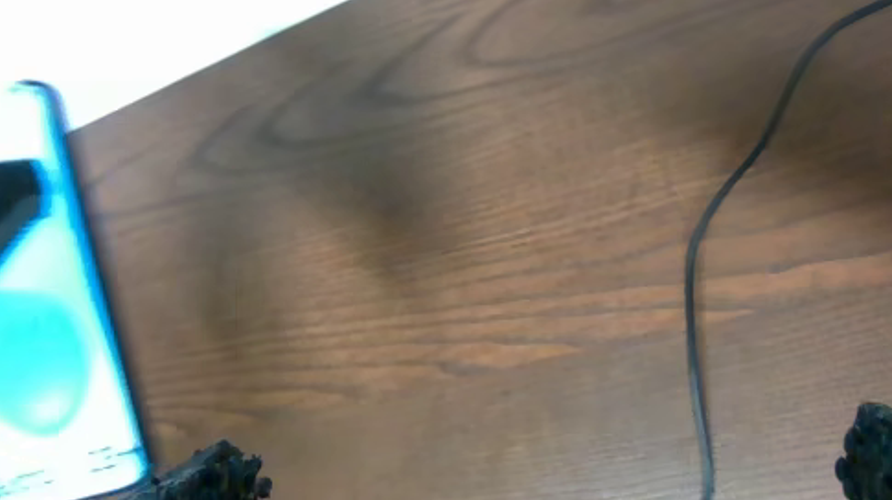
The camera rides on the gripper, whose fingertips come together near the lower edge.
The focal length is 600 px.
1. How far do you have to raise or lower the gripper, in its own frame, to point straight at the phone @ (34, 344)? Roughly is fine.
0.05 metres down
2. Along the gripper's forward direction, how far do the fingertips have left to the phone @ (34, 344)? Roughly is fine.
Roughly 0.11 metres
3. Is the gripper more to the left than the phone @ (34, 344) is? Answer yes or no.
No
